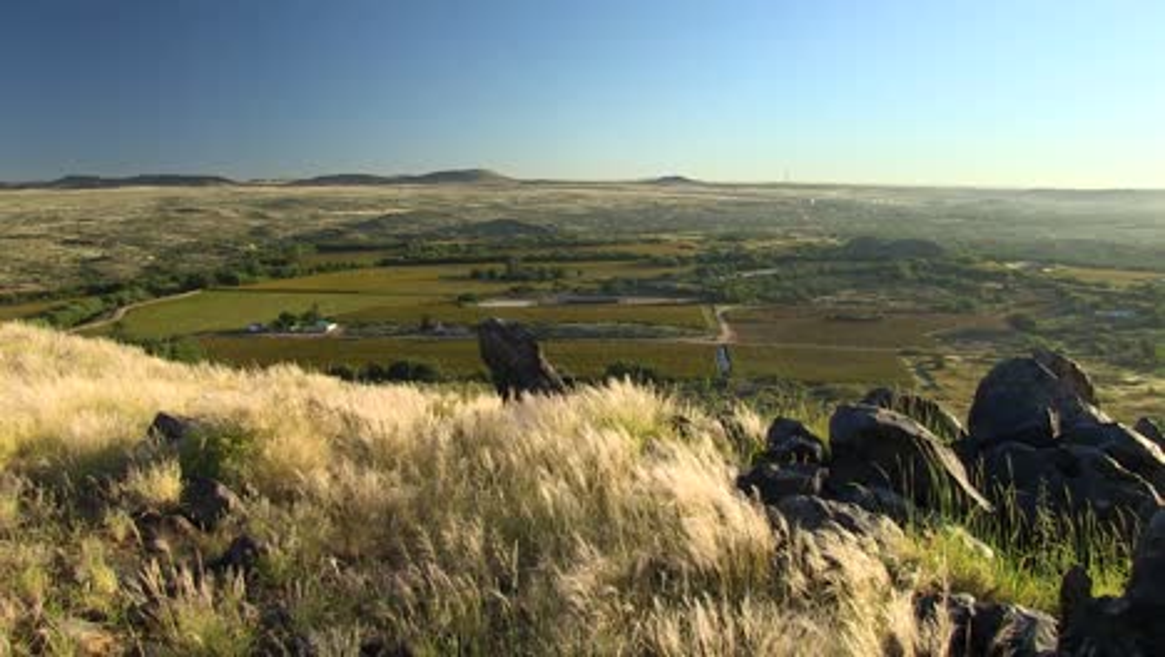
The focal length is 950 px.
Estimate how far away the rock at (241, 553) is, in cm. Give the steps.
Opposite edges: (217, 571), (253, 537)
Actual size ≈ 30.7 cm
Size in pixels = √((253 - 217)² + (571 - 537)²) = 50 px
Depth = focal length × actual size / size in pixels = 950 × 30.7 / 50 = 583.3 cm
